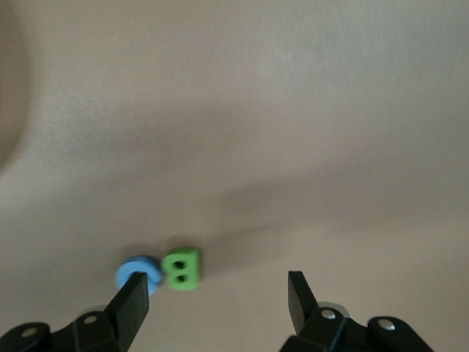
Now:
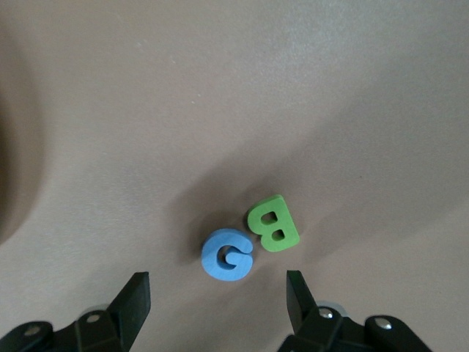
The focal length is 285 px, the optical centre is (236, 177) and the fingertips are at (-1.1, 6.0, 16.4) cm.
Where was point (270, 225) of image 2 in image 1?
[177, 270]
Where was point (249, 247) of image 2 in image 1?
[156, 279]
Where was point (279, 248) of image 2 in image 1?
[178, 288]
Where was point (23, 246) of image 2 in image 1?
out of view
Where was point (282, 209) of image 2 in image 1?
[192, 262]
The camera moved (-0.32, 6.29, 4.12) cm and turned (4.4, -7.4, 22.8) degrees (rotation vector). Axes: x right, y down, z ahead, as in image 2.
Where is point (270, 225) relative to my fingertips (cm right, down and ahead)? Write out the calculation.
In image 1: (177, 270)
Lens distortion: small
Without the rotation = (177, 270) rotated by (-4.4, 7.4, -22.8) degrees = (258, 302)
Shift in y = 302 - 225 = 77 px
Pixels from centre = 302 - 177 = 125 px
Depth = (focal length * move down - pixels from centre * move ahead) / shift = (285 * 6.29 - 125 * 4.12) / 77 = (1792.65 - 515) / 77 = 1277.65 / 77 = 16.6 cm
Right of the camera = (x - centre x) * depth / focal length = (270 - 236) * 16.6 / 285 = 2.0 cm
Down from the camera = (y - centre y) * depth / focal length = (225 - 177) * 16.6 / 285 = 2.8 cm
From the fingertips = (right, down, depth) - fingertips = (2.0, 2.8, 16.6) - (-1.1, 6.0, 16.4) = (3.1, -3.2, 0.2) cm
Would closing now pinch that exact spot? no
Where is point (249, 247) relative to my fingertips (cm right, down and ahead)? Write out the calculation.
In image 1: (156, 279)
Lens distortion: small
Without the rotation = (156, 279) rotated by (-4.4, 7.4, -22.8) degrees = (242, 318)
Shift in y = 318 - 247 = 71 px
Pixels from centre = 318 - 177 = 141 px
Depth = (focal length * move down - pixels from centre * move ahead) / shift = (285 * 6.29 - 141 * 4.12) / 71 = (1792.65 - 580.92) / 71 = 1211.73 / 71 = 17.1 cm
Right of the camera = (x - centre x) * depth / focal length = (249 - 236) * 17.1 / 285 = 0.8 cm
Down from the camera = (y - centre y) * depth / focal length = (247 - 177) * 17.1 / 285 = 4.2 cm
From the fingertips = (right, down, depth) - fingertips = (0.8, 4.2, 17.1) - (-1.1, 6.0, 16.4) = (1.9, -1.8, 0.7) cm
Would closing now pinch that exact spot? maybe
